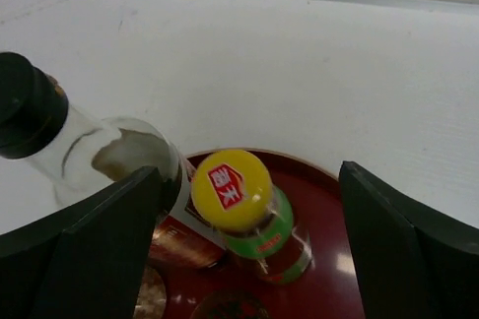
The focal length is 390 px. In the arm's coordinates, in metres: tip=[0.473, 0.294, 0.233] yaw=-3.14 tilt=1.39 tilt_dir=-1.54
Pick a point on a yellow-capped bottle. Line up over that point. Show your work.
Yellow-capped bottle: pixel (232, 189)
Going straight down, the gripper lands at: (256, 187)
Gap right in the picture ≈ -0.010 m
Gap up in the picture ≈ -0.001 m
Picture right, in the arm's axes = (cos(yaw), sin(yaw)) = (cos(-3.14), sin(-3.14)) = (-1.000, -0.002)
Picture up, in the arm's axes = (-sin(yaw), cos(yaw)) = (0.002, -1.000)
Move = gap right · picture right + gap up · picture up = -0.010 · (-1.000, -0.002) + (-0.001) · (0.002, -1.000) = (0.010, 0.001) m
Goal = tip + move = (0.473, 0.294) + (0.010, 0.001) = (0.483, 0.295) m
Distance to move = √(0.010² + 0.001²) = 0.010 m
Lined up before moving (within 0.02 m)? 0.010 < 0.02, so yes
